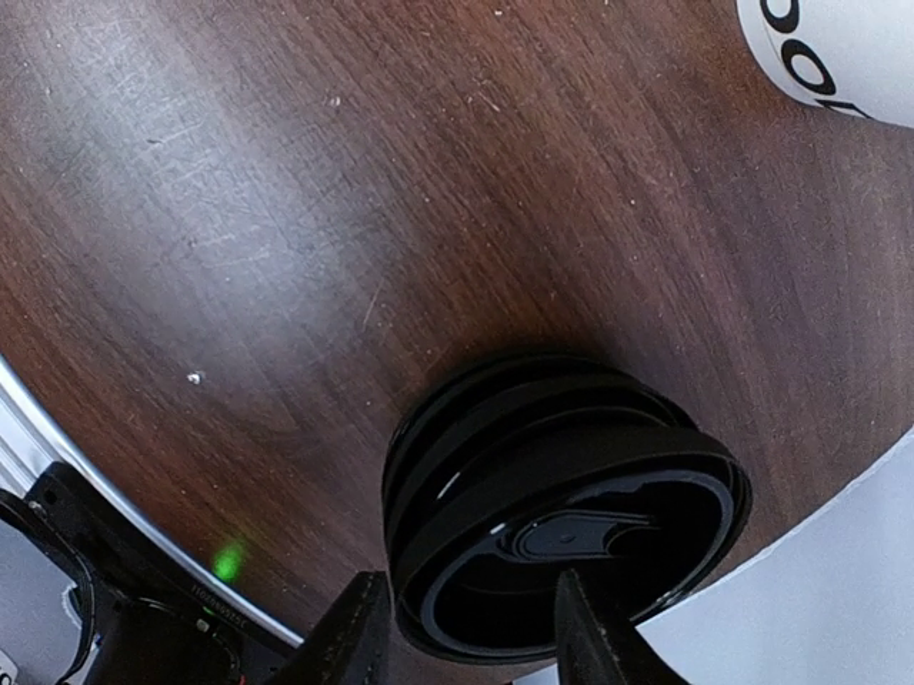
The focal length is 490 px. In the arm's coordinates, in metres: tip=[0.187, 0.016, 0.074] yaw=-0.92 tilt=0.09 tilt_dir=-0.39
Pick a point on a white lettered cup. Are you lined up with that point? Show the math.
White lettered cup: pixel (839, 56)
Where the gripper would land: (454, 430)
Error right in the picture: about 0.095 m
Error up in the picture: about 0.118 m
Picture right, in the arm's axes = (cos(yaw), sin(yaw)) = (cos(-0.92), sin(-0.92)) = (0.606, -0.796)
Picture up, in the arm's axes = (-sin(yaw), cos(yaw)) = (0.796, 0.606)
Move = error right * picture right + error up * picture up = 0.095 * (0.606, -0.796) + 0.118 * (0.796, 0.606) = (0.151, -0.004) m
Target = tip + move = (0.187, 0.016) + (0.151, -0.004) = (0.338, 0.012) m
Length of the move = sqrt(0.151^2 + (-0.004)^2) = 0.151 m
Lined up (within 0.02 m)? 0.151 >= 0.02, so no
